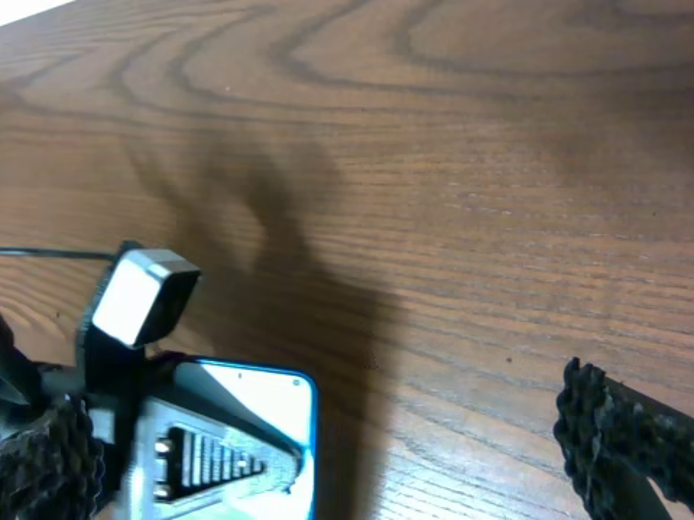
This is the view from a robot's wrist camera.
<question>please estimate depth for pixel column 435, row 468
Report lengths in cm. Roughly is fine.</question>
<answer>Maybe 25 centimetres.</answer>
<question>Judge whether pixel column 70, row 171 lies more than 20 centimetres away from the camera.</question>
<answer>Yes.</answer>
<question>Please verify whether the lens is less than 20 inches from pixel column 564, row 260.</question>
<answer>Yes.</answer>
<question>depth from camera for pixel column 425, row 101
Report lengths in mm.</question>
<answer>280 millimetres from the camera.</answer>
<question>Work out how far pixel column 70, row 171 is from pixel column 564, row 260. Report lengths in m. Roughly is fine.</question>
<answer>That's roughly 0.44 metres.</answer>
